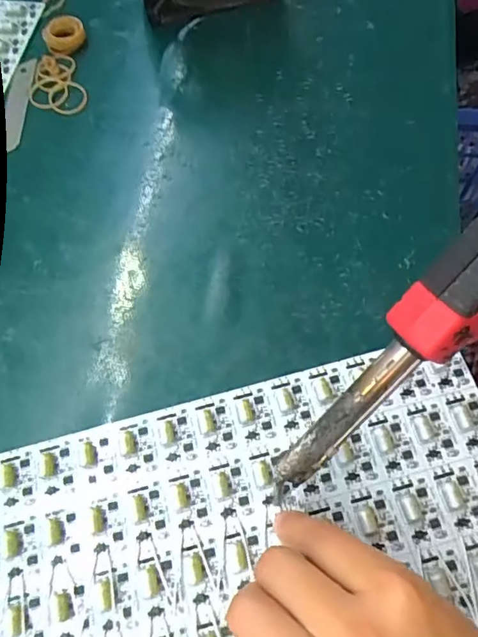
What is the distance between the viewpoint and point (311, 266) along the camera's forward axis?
0.329m

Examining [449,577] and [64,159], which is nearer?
[449,577]

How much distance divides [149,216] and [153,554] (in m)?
0.213

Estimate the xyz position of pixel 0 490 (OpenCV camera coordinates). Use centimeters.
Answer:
(-13.0, 9.4, 27.9)

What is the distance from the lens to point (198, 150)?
0.372 metres

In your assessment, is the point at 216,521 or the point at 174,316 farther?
the point at 174,316

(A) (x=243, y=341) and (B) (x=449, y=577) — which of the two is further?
(A) (x=243, y=341)

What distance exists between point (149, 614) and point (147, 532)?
0.122 feet

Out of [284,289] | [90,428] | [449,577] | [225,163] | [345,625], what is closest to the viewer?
[345,625]

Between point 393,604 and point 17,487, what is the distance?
20.3 cm

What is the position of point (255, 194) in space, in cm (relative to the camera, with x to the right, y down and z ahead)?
(1.1, -8.6, 35.4)

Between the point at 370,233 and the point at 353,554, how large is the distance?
206 mm

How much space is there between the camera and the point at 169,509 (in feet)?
0.883

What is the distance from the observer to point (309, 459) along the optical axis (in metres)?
0.238

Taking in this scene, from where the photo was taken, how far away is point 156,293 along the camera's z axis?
0.327m

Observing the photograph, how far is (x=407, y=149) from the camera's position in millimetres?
364

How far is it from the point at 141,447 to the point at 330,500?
10.6 centimetres

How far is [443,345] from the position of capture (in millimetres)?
206

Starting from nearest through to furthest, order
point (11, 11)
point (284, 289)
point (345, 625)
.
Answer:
point (345, 625), point (284, 289), point (11, 11)

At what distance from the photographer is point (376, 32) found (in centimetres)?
40.8

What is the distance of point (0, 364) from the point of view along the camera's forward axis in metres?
0.311

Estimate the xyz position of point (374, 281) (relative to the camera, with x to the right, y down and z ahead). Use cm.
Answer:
(8.5, -2.3, 31.9)

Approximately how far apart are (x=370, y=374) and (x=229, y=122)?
0.243m
